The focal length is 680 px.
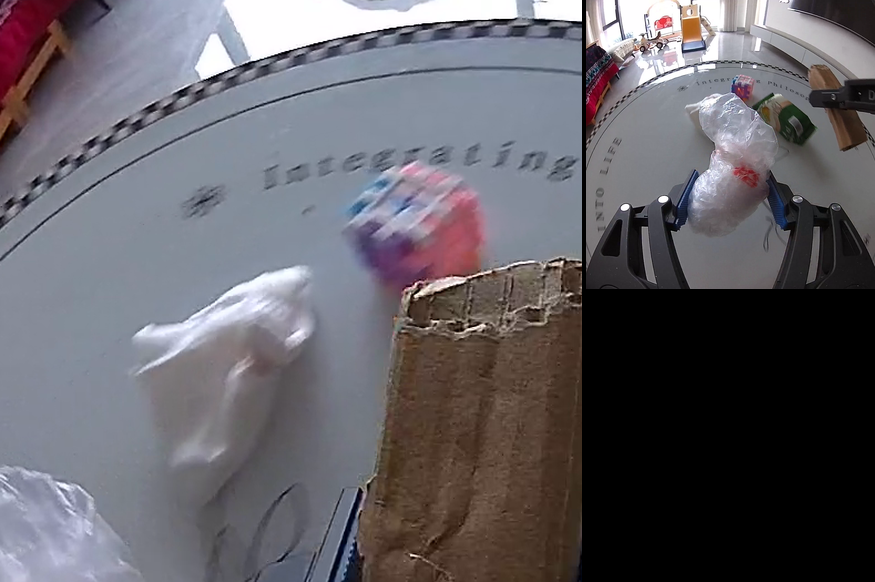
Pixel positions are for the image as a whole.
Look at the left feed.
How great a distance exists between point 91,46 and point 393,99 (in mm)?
1560

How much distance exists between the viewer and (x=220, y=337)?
0.855ft

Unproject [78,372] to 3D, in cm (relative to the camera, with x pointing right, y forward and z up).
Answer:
(-10.8, 32.9, -3.8)

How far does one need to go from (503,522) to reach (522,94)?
0.971 ft

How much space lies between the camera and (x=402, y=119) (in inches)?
13.92

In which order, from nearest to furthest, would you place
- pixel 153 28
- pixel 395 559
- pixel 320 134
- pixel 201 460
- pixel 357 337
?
pixel 395 559 < pixel 201 460 < pixel 357 337 < pixel 320 134 < pixel 153 28

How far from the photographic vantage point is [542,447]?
0.088 m

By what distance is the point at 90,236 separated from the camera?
0.392 metres

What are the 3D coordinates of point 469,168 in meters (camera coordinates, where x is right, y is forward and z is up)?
(0.083, 0.313, 0.059)

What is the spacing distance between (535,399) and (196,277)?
0.258m

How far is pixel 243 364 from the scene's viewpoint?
0.839 ft

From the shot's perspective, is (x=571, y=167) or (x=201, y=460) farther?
(x=571, y=167)

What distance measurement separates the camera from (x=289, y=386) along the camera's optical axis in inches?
10.85

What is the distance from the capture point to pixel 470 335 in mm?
100

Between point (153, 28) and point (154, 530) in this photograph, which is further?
point (153, 28)

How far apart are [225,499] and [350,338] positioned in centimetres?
8.2

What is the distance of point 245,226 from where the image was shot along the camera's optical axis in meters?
0.345

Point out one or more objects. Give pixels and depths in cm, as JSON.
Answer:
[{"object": "cardboard strip", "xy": [476, 563], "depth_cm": 8.6}]
